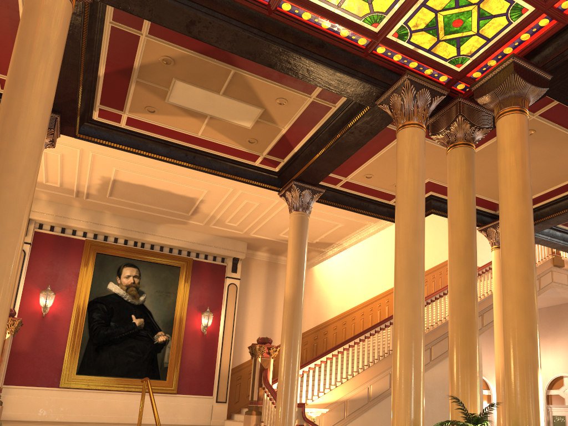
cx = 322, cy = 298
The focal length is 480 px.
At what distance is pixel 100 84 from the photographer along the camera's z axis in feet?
21.6

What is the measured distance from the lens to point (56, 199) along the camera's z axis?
1075cm

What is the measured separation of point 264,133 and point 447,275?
10958mm

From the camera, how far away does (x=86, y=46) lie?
5639mm

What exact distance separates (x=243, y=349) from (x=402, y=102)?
339 inches

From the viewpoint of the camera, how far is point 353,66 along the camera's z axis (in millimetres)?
5822

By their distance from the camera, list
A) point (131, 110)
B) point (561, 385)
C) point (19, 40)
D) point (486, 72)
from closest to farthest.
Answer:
point (19, 40) < point (486, 72) < point (131, 110) < point (561, 385)

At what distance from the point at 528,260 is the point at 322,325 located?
9.52 meters

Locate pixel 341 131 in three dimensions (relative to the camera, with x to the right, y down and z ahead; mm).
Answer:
(259, -2455, 7082)

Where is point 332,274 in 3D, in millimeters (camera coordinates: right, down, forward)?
(313, -738, 14790)

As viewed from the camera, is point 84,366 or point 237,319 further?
point 237,319

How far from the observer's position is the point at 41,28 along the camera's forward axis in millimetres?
3958

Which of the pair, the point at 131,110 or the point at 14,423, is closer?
the point at 131,110

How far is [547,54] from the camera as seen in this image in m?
5.59

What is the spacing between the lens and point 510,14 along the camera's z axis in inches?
205

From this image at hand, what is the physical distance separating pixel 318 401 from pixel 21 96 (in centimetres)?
718

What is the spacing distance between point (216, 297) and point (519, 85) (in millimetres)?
9074

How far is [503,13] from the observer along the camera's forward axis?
17.0 feet

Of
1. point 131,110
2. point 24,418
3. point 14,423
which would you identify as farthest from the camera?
point 24,418

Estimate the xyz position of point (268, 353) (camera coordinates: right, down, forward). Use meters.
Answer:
(-1.01, 1.04, 9.16)

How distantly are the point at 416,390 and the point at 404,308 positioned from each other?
896 millimetres

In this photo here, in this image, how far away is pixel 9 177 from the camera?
3655mm

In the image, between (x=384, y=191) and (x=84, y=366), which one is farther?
(x=84, y=366)
